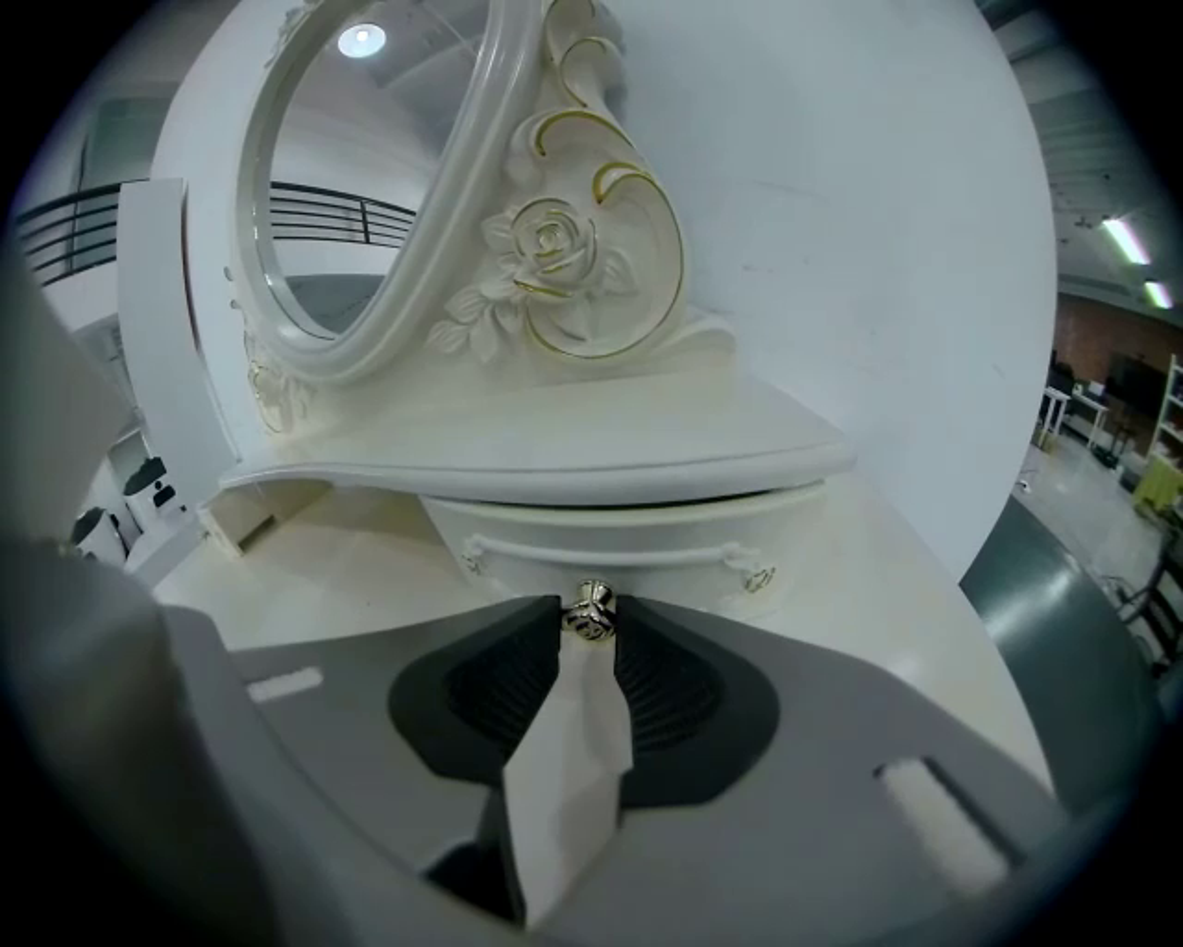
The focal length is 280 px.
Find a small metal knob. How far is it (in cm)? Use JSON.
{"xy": [594, 613], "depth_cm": 8.6}
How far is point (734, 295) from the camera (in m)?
0.162
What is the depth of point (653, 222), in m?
0.142
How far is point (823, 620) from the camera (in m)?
0.107
